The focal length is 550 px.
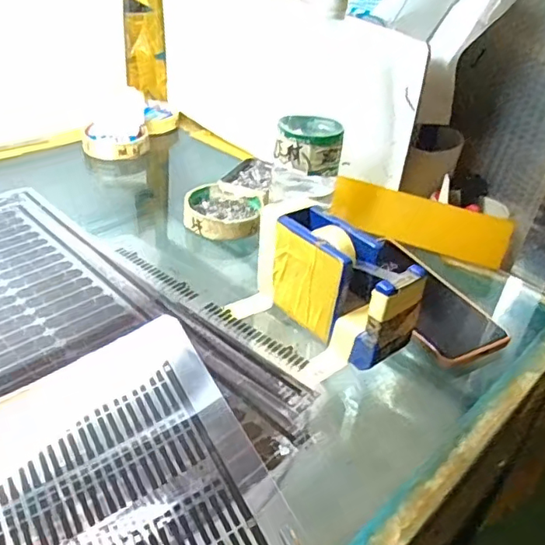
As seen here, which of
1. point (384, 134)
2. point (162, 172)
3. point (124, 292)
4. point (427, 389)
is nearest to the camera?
point (124, 292)

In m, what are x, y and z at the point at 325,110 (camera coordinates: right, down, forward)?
(0.062, -0.189, 0.640)

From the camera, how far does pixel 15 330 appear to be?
415mm

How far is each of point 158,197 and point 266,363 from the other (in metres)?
0.571

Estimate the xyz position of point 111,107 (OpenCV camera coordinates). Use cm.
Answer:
(-21.8, -22.3, 74.3)

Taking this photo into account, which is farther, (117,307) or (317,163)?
(317,163)

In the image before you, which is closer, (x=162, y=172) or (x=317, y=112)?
(x=317, y=112)

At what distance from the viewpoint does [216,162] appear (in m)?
0.879

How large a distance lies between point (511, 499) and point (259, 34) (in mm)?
1071

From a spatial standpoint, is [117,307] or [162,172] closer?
[117,307]

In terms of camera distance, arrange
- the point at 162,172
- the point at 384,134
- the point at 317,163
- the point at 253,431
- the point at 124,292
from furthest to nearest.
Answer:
the point at 162,172 > the point at 384,134 > the point at 317,163 > the point at 124,292 > the point at 253,431

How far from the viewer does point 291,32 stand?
0.626m

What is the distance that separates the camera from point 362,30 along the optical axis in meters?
0.548

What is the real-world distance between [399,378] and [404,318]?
274 mm

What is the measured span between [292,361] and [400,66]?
0.989ft

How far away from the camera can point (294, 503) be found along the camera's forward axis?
0.492 meters

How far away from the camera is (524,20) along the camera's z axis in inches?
21.91

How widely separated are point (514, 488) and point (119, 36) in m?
1.152

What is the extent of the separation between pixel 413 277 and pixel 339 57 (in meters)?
0.310

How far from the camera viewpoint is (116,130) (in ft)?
2.366

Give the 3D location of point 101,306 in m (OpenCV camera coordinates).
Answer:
(-0.139, 0.028, 0.447)

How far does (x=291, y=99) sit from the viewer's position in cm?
68.4

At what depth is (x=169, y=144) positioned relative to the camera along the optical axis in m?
0.884
